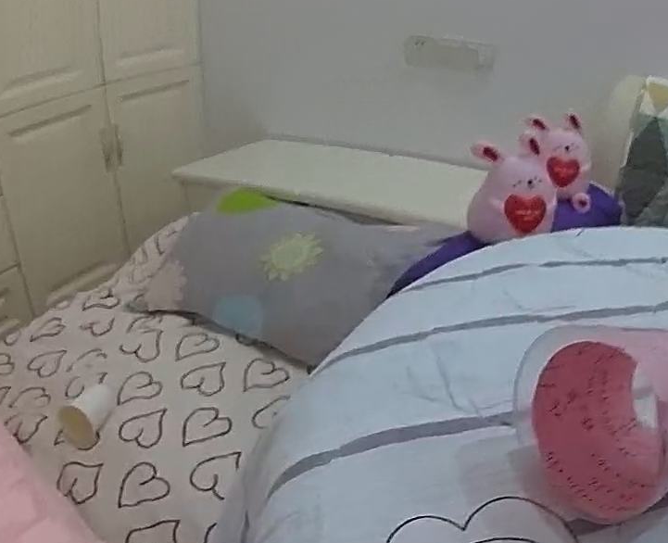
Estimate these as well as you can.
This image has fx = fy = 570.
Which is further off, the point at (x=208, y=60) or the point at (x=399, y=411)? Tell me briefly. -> The point at (x=208, y=60), I'd say.
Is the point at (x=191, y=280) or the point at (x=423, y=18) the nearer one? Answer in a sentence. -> I'd say the point at (x=191, y=280).
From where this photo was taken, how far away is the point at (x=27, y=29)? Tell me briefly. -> Looks like 1.37 meters.
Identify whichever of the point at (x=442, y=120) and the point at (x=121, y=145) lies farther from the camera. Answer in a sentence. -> The point at (x=121, y=145) is further away.
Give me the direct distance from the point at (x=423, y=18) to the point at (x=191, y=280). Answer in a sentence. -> My estimate is 0.85 meters.
